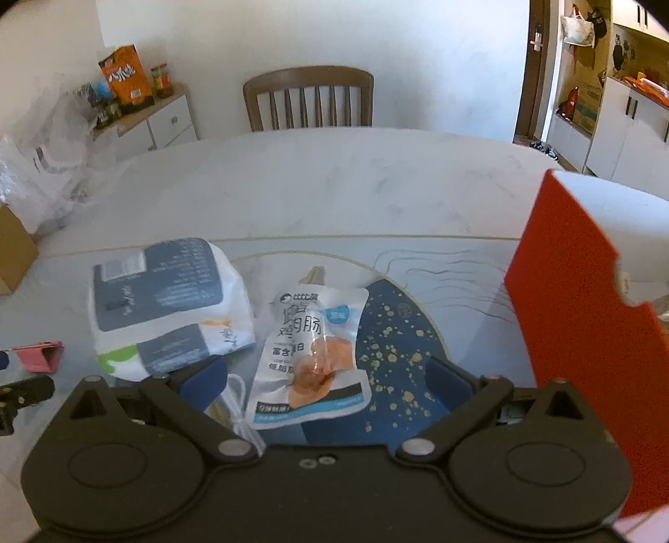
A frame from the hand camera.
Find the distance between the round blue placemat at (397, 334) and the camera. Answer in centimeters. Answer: 21.4
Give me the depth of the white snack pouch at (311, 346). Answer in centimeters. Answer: 19.1
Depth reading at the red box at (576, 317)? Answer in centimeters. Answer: 13.7
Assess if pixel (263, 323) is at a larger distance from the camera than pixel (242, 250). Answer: no
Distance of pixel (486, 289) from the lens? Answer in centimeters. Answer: 23.6
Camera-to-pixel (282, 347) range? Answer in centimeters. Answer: 20.2
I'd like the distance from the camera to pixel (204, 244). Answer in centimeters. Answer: 21.3
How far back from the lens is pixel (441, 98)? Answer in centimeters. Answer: 95.0
